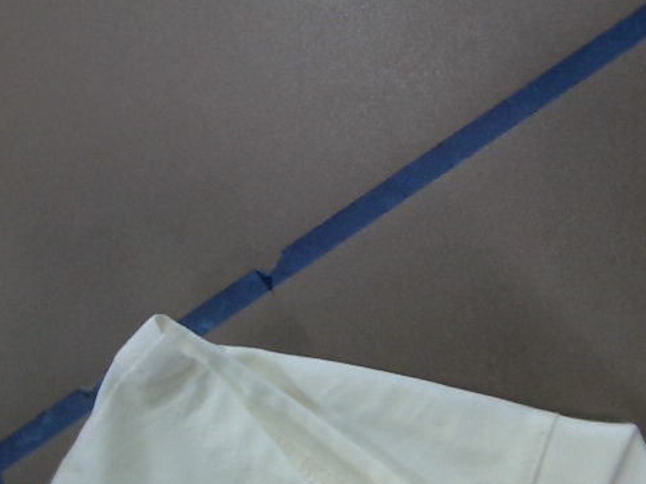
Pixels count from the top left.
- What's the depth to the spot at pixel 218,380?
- Approximately 0.203 m.
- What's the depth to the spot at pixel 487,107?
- Approximately 0.216 m.
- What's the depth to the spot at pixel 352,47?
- Approximately 0.230 m.
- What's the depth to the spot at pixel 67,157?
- Approximately 0.244 m.
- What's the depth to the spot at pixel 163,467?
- Approximately 0.204 m.
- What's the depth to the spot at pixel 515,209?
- Approximately 0.208 m.
